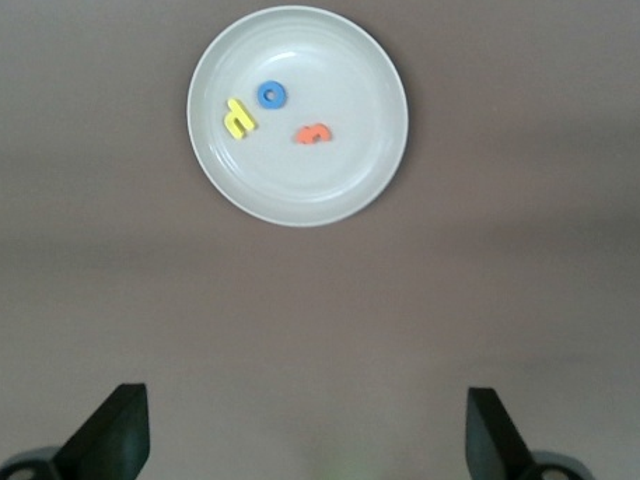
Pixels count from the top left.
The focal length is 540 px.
Prompt: Does the extended centerline of the gripper come within 4.9 centimeters of the beige plate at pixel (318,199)? True or false?
Response: True.

Prompt: From this vantage point, how far off is the beige plate, in cm? Answer in a sentence.
Response: By my estimate, the beige plate is 53 centimeters from the camera.

